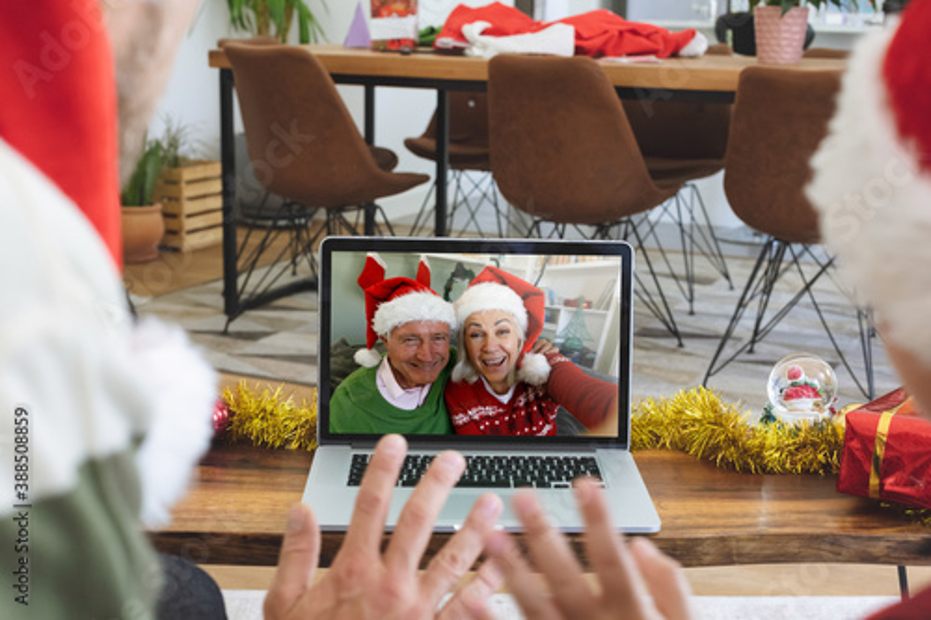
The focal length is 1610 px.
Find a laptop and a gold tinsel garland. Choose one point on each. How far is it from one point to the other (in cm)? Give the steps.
Laptop: at (568, 326), depth ≈ 185.2 cm
Gold tinsel garland: at (648, 432), depth ≈ 187.8 cm
Gap across the image ≈ 15.6 cm
Depth gap = 187.8 - 185.2 = 2.6 cm
Distance = √(gap across the image² + depth gap²) = √(15.6² + 2.6²) = 15.8 cm
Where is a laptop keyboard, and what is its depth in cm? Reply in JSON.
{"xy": [494, 470], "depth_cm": 176.8}
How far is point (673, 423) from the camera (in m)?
1.865
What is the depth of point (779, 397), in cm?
191.7
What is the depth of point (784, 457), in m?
1.784
